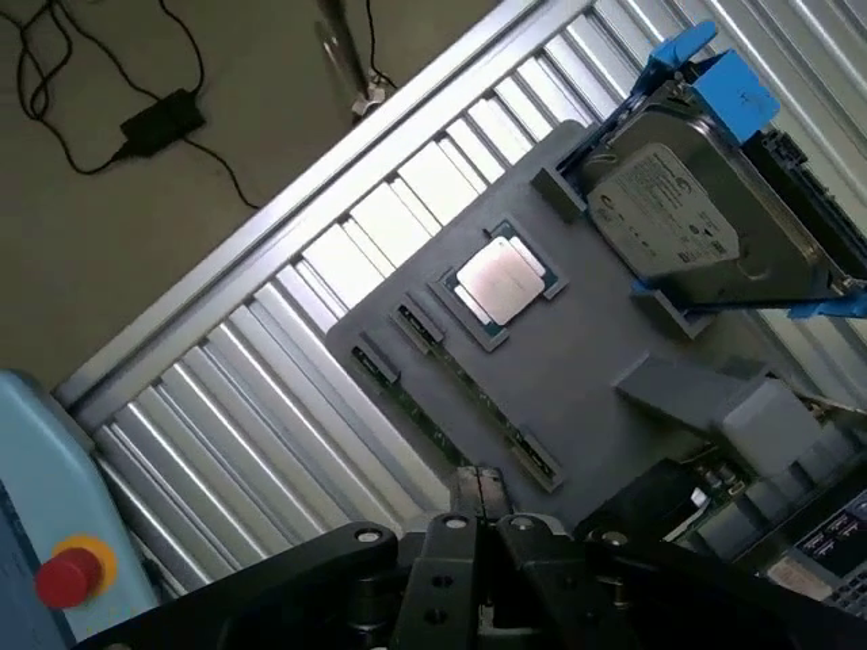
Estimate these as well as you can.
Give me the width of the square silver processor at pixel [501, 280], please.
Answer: 1.9 inches
